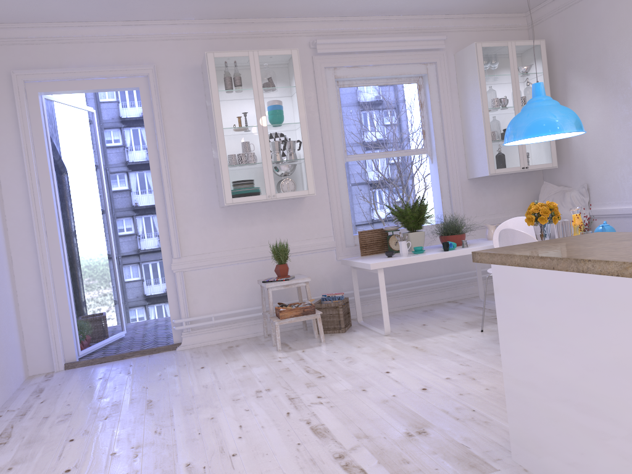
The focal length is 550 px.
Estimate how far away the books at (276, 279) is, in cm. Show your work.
Edges: (262, 281), (294, 277)
Actual size ≈ 28.8 cm
Size in the image = √((294 - 262)² + (281 - 277)²) = 32 px
Depth = focal length × actual size / size in the image = 550 × 28.8 / 32 = 495.0 cm
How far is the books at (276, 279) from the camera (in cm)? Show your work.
Edges: (262, 281), (294, 277)
Actual size ≈ 28.7 cm
Size in the image = √((294 - 262)² + (281 - 277)²) = 32 px
Depth = focal length × actual size / size in the image = 550 × 28.7 / 32 = 493.3 cm
